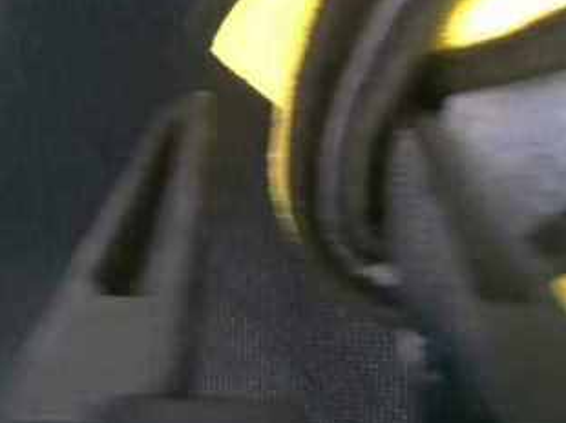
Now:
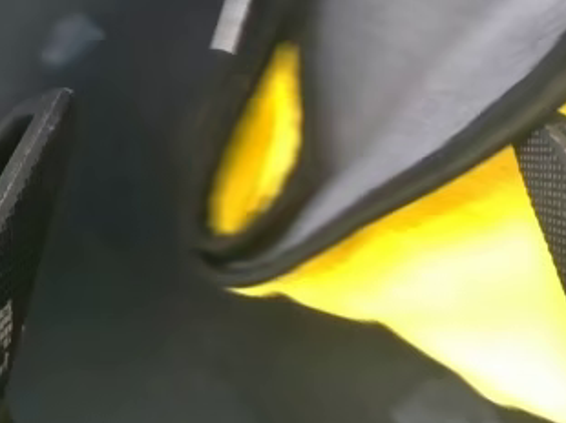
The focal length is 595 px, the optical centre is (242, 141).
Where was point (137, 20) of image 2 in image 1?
out of view
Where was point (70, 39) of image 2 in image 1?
out of view
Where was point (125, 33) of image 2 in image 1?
out of view
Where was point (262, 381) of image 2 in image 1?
[310, 331]
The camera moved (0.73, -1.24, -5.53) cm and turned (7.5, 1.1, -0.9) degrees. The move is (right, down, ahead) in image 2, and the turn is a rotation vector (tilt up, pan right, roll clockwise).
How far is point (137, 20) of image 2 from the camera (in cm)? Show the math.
Same point in image 1: out of view, so can't triangulate
Depth by eye ≈ 24.2 cm
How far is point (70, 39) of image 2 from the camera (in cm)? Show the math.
Same point in image 1: out of view, so can't triangulate
Depth by eye ≈ 25.2 cm
